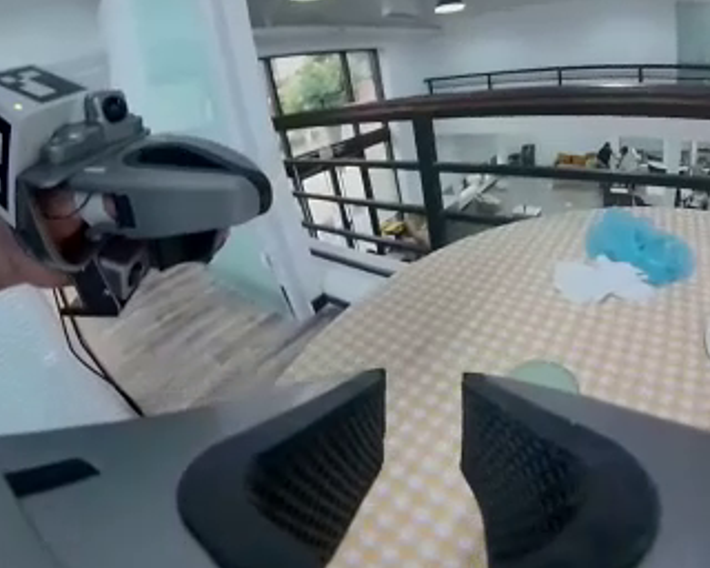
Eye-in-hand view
### Give an estimate of the distance between point [435, 305] and point [251, 311]. (Unit: meters) Answer in JSON.
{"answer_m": 1.70}

### Give an estimate of the distance between point [313, 298] and point [693, 389]. (Unit: meters) Answer in JSON.
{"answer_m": 1.69}

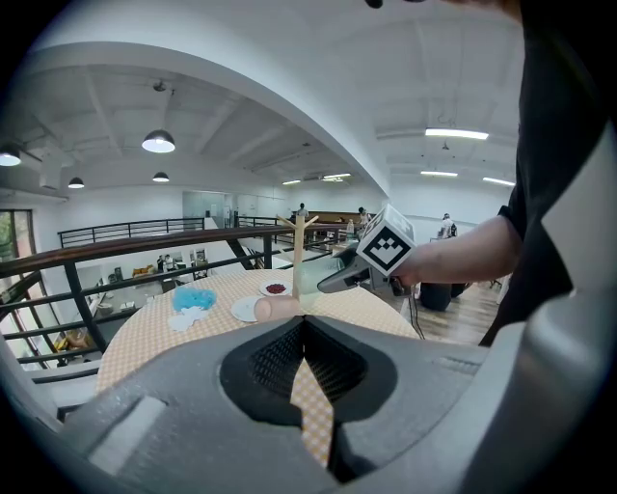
### Give an estimate of the distance between point [426, 217] and point [288, 109]. (Unit: meters) Answer in JSON.
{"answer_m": 6.26}

### Give an estimate of the distance between point [287, 312] and point [422, 212]. (Unit: meters) Answer in JSON.
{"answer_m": 6.78}

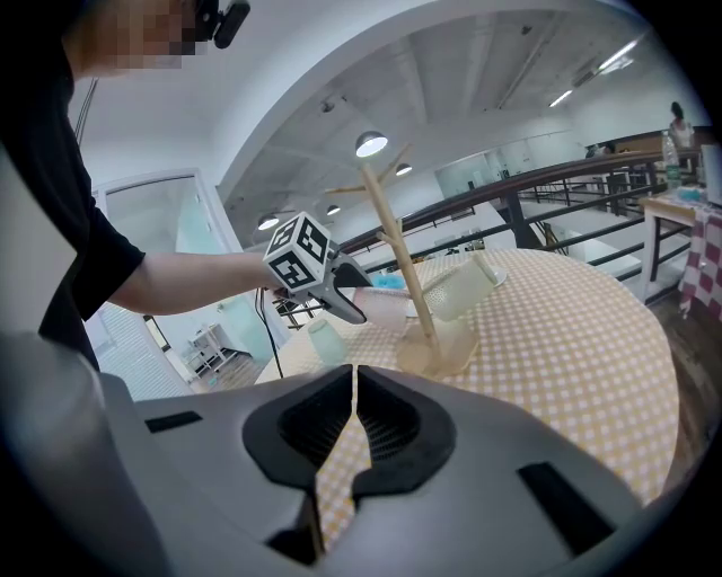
### Give an estimate of the distance between point [314, 138] and point [423, 364]. (Unit: meters) Answer in JSON.
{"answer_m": 4.70}

### Give an estimate of the distance between point [472, 342] and point [342, 215]. (Unit: meters) Answer in JSON.
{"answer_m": 7.25}

